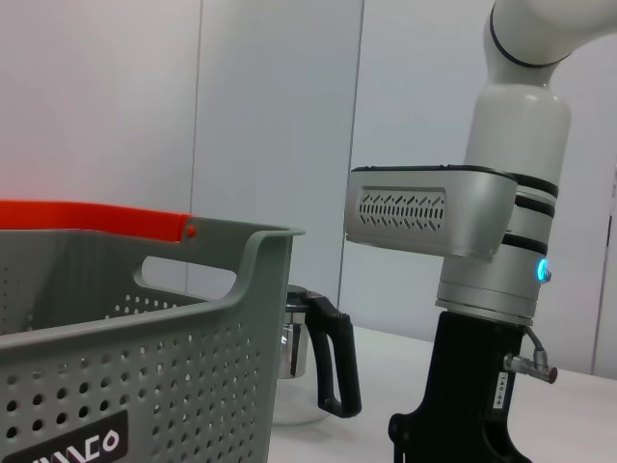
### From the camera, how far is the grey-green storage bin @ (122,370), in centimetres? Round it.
26cm

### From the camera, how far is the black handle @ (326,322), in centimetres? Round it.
53cm

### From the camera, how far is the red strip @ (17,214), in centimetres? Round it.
47cm

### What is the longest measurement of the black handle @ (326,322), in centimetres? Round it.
11cm

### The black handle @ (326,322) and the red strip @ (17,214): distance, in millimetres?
272mm

